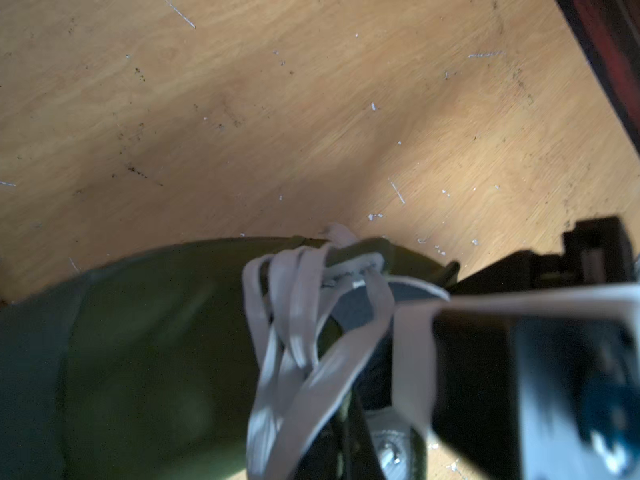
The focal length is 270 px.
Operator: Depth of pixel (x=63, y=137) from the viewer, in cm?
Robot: 21.1 centimeters
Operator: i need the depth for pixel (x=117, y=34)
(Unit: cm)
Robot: 22.7 centimeters
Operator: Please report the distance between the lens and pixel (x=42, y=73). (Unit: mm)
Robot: 211 millimeters
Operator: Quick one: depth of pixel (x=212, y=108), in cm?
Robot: 24.2 centimeters
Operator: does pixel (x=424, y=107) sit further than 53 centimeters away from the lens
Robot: no
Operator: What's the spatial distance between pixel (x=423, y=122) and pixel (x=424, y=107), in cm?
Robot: 1.7 centimeters
